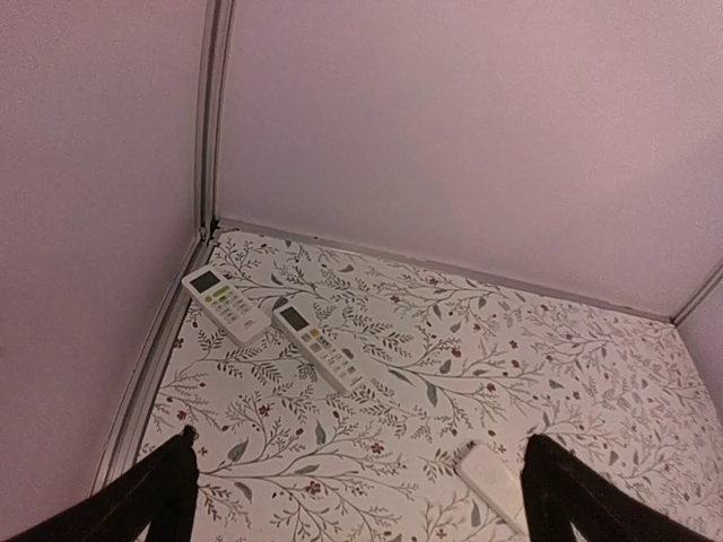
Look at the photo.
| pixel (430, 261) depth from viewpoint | 69 centimetres |
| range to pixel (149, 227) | 43 centimetres |
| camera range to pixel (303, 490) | 36 centimetres |
